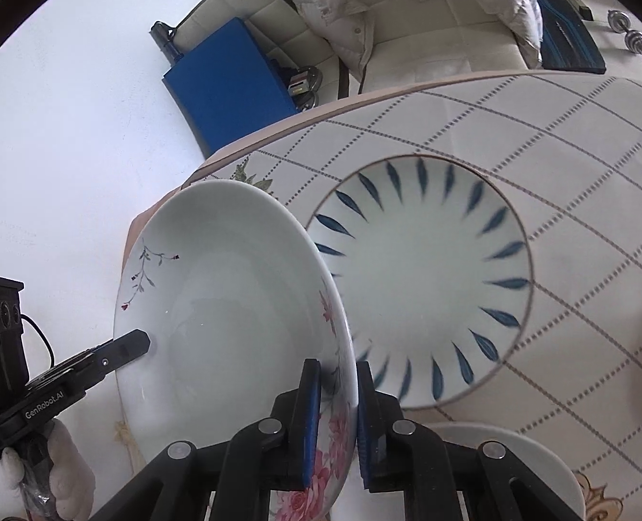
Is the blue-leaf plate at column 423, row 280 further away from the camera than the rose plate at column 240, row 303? Yes.
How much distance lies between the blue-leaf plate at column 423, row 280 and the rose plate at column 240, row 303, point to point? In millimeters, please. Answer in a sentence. Measured in 3D, the distance from the blue-leaf plate at column 423, row 280 to the rose plate at column 240, row 303 is 136 millimeters.
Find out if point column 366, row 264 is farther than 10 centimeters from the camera Yes.
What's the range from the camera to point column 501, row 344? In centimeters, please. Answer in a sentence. Point column 501, row 344 has a depth from the camera of 17.2 centimeters.
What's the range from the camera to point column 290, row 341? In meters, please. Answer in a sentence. The camera sees point column 290, row 341 at a depth of 0.138 meters.
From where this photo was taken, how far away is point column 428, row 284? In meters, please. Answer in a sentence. The depth of point column 428, row 284 is 0.213 meters.
